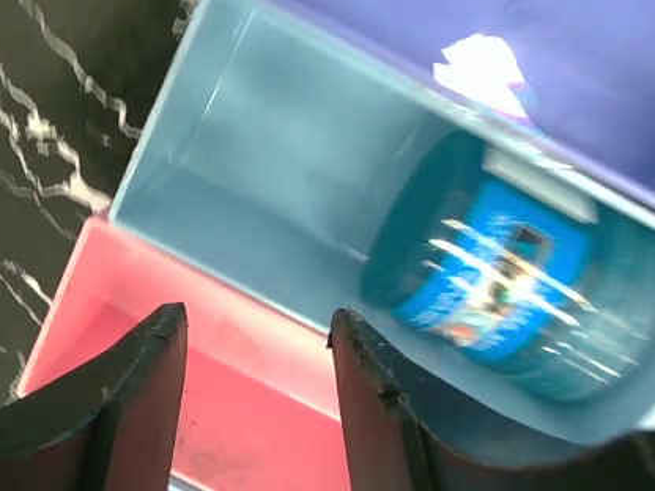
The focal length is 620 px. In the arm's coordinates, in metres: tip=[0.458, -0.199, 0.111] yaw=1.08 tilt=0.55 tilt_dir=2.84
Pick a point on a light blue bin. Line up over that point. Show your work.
Light blue bin: pixel (284, 139)
Where the gripper would land: (290, 203)
Offset right in the picture: about -0.003 m
Offset up in the picture: about 0.025 m
Picture right, in the arm's axes = (cos(yaw), sin(yaw)) = (cos(1.08), sin(1.08)) = (0.471, 0.882)
Picture up, in the arm's axes = (-sin(yaw), cos(yaw)) = (-0.882, 0.471)
Move = offset right * picture right + offset up * picture up = -0.003 * (0.471, 0.882) + 0.025 * (-0.882, 0.471) = (-0.023, 0.009) m
Target = tip + move = (0.458, -0.199) + (-0.023, 0.009) = (0.435, -0.190) m
Length of the move = sqrt((-0.023)^2 + 0.009^2) = 0.025 m
Lined up already (within 0.02 m)? 0.025 >= 0.02, so no
